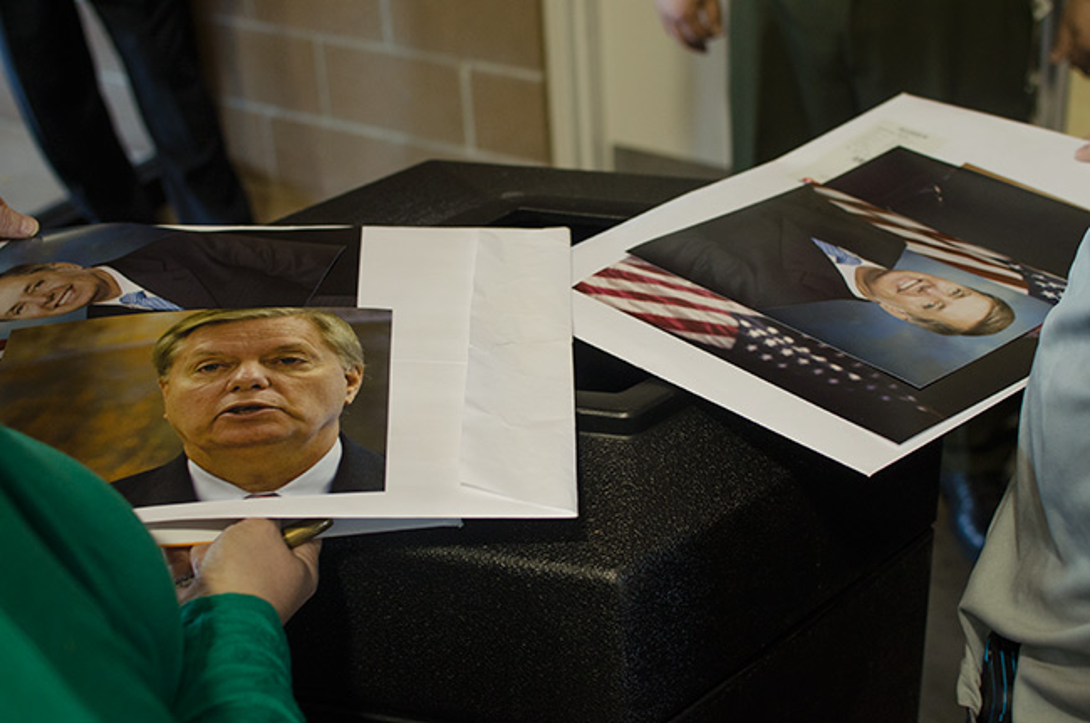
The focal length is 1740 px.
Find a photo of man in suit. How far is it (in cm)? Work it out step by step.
Position in the image: (819, 264)
Opposite edges: (631, 250), (1010, 307)
Apparent size = √((1010 − 631)² + (307 − 250)²) = 383 px
True size ≈ 22.0 cm
Distance from the camera = focal length × true size ÷ apparent size = 1740 × 22.0 ÷ 383 = 99.9 cm
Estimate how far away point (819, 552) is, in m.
0.941
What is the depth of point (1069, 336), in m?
0.835
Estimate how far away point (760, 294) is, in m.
0.974
